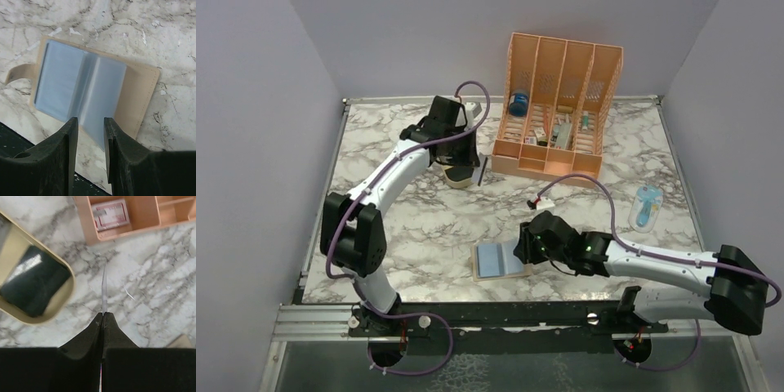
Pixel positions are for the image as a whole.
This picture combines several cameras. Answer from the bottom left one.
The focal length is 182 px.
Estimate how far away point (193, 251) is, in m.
0.346
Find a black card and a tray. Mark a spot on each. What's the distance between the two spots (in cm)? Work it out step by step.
Black card: at (34, 281), depth ≈ 26.0 cm
Tray: at (58, 307), depth ≈ 27.4 cm
Difference across the image ≈ 5.0 cm
Depth difference = 27.4 − 26.0 = 1.4 cm
Straight-line distance = √(difference across the image² + depth difference²) = √(5.0² + 1.4²) = 5.2 cm
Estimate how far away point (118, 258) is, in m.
0.308
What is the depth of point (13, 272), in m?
0.258
